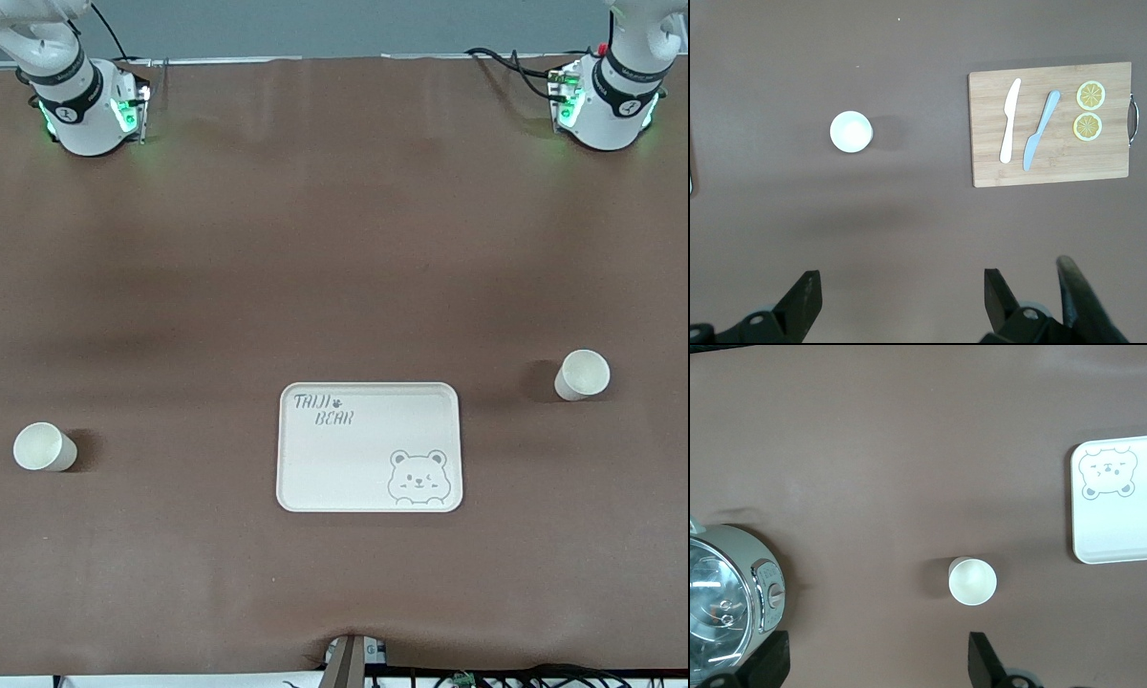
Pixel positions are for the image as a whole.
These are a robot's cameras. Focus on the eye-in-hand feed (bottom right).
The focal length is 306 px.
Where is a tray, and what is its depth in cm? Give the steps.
Pixel: (1115, 531)
Opposite edges: (1108, 439), (1108, 562)
Apparent size = 562 - 439 = 123 px
Actual size ≈ 22.2 cm
Distance from the camera = focal length × actual size / apparent size = 306 × 22.2 / 123 = 55.2 cm
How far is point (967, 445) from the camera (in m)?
0.554
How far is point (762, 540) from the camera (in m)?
0.589
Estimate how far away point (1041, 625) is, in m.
0.584
